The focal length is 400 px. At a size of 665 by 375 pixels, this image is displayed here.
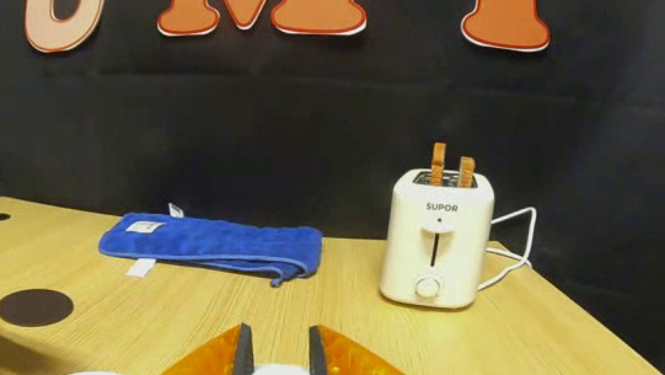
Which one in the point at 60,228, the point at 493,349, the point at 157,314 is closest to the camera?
the point at 493,349

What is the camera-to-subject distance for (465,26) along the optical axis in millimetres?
498

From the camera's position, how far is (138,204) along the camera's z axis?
2.205 ft

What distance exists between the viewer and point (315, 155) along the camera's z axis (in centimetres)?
60.2

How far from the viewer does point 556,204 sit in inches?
21.68

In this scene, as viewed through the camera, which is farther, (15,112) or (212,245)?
(15,112)

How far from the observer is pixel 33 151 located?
66.0 cm

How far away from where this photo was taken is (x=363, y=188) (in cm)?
61.0

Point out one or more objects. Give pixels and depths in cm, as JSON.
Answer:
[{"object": "round dark coaster", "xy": [36, 307], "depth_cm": 32.4}, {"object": "folded blue towel", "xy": [210, 245], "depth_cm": 53.3}, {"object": "wooden table", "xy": [530, 374], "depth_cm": 28.3}, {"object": "white toaster", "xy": [433, 239], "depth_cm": 39.9}]

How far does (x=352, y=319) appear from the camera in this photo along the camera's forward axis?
40.5cm

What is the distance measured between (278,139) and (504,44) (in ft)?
1.260

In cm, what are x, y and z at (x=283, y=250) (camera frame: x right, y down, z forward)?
(-6.7, 10.0, 53.9)

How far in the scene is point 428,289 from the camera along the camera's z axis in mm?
404

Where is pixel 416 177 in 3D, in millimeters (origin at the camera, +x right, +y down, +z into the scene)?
(110, -13, 506)

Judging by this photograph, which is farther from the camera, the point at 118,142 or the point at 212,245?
the point at 118,142

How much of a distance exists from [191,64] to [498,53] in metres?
0.486

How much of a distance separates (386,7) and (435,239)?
37.4 cm

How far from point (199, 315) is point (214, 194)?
0.303 metres
